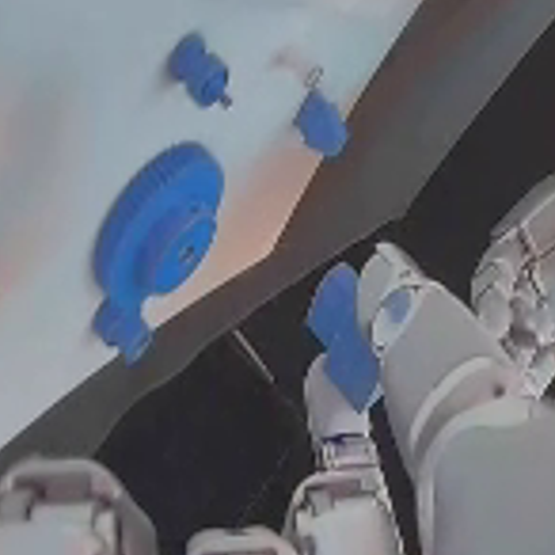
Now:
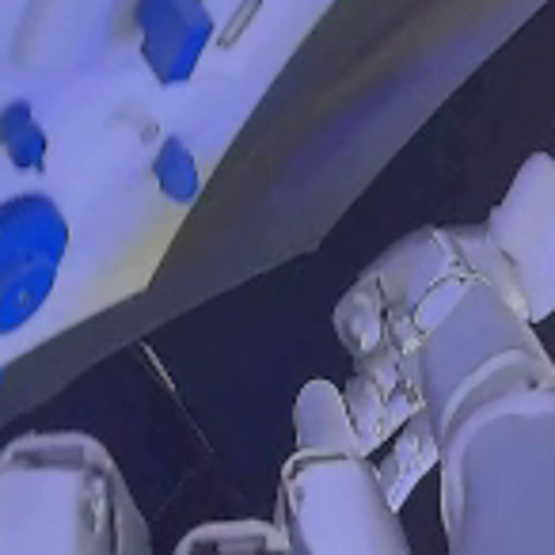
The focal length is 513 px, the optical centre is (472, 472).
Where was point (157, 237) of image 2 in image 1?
[291, 192]
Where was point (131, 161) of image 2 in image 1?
[287, 108]
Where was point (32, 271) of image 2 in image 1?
[194, 225]
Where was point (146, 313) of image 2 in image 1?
[271, 278]
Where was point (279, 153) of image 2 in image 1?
[398, 103]
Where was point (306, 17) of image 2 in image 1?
out of view
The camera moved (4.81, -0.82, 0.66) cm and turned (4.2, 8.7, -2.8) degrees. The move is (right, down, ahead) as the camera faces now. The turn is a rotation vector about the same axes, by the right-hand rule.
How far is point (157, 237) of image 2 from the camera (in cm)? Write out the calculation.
Match in image 1: (291, 192)
Lens distortion: too large to triangulate
Estimated depth ~ 28.0 cm
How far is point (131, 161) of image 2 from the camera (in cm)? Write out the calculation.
Match in image 1: (287, 108)
Lens distortion: too large to triangulate
Estimated depth ~ 19.4 cm
